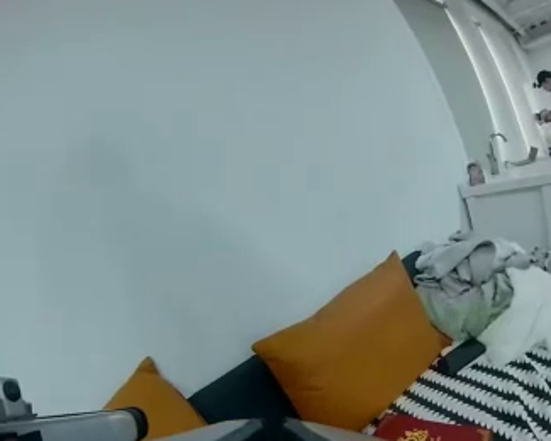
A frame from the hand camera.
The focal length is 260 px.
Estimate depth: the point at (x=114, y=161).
Roughly 68.9 cm.
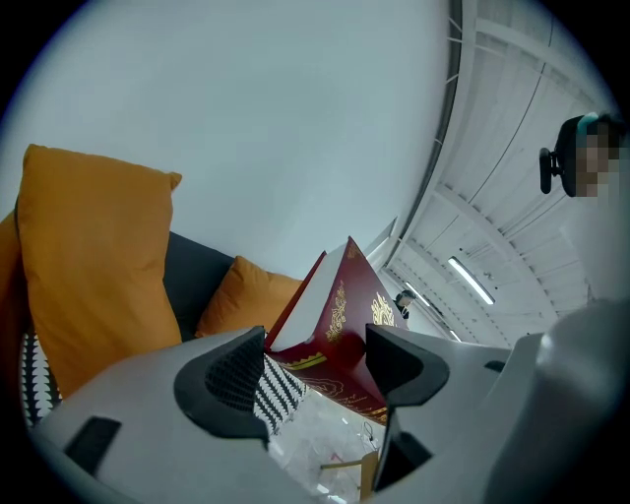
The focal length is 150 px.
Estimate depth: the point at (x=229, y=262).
Roughly 51.7 cm.
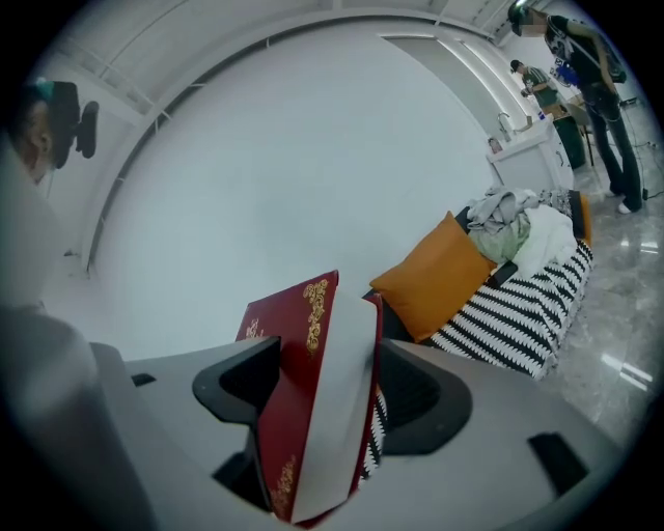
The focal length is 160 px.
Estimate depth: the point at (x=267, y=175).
Roughly 71.3 cm.
